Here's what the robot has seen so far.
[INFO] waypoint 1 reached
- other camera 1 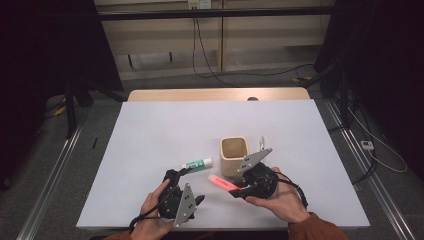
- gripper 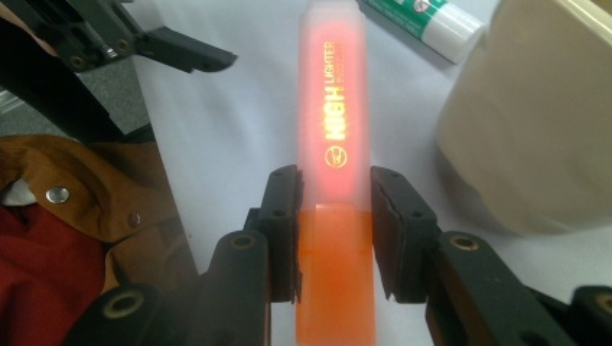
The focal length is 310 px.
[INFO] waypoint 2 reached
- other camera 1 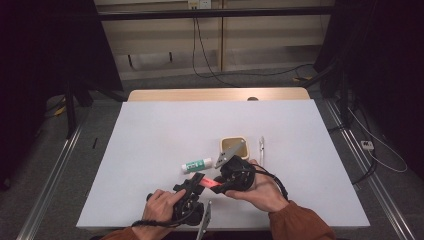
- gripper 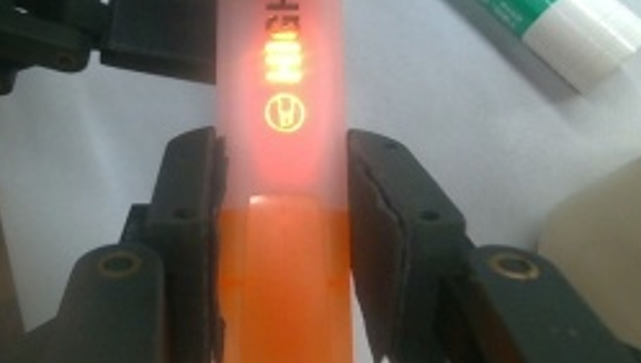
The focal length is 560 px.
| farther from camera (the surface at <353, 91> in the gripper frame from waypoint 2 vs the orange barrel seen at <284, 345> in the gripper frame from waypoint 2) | the surface at <353, 91> in the gripper frame from waypoint 2 |
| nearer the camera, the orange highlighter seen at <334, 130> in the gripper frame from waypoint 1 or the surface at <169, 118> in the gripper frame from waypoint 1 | the orange highlighter seen at <334, 130> in the gripper frame from waypoint 1 |
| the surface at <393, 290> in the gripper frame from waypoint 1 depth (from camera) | 3.0 in |
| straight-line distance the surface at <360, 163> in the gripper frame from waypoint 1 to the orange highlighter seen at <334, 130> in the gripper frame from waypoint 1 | 0.5 in |
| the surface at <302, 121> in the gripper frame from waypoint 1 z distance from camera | 3.6 in |
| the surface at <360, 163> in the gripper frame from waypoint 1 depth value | 3.4 in |
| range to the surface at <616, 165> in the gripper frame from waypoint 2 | 7.4 in |
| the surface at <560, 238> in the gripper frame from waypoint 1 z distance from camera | 6.1 in |
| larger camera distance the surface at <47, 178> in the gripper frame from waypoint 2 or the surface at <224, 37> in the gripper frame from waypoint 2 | the surface at <47, 178> in the gripper frame from waypoint 2 |
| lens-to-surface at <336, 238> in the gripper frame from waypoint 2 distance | 3.3 in |
